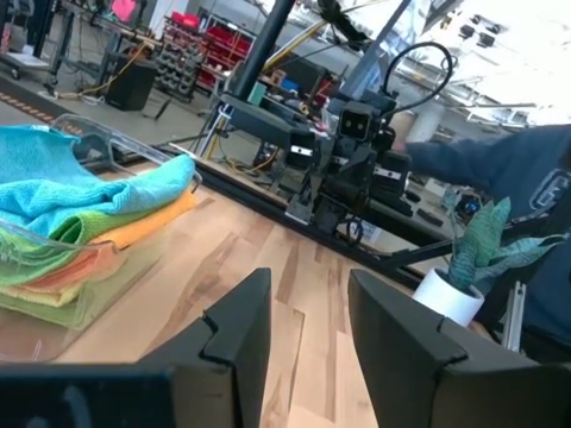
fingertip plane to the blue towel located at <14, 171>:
22.0 cm.
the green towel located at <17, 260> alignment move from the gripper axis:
19.1 cm left and 6.4 cm down.
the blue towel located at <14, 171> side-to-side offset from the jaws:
23.2 cm left.
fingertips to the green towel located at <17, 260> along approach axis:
14.3 cm.
